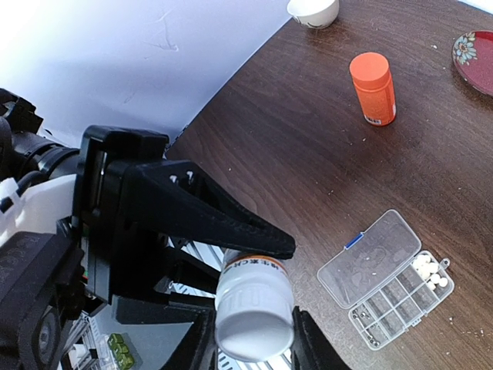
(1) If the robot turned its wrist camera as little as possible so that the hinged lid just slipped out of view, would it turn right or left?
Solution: Left.
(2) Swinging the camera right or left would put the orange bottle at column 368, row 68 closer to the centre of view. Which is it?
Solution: Right.
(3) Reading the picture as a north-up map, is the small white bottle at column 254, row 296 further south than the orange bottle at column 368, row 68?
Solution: Yes.
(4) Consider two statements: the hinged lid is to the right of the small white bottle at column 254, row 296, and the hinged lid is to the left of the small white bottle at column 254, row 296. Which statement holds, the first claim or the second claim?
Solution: The first claim.
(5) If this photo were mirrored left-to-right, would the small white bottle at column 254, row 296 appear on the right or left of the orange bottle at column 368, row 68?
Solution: Right.
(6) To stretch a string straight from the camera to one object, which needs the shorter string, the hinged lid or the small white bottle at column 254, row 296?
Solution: The small white bottle.
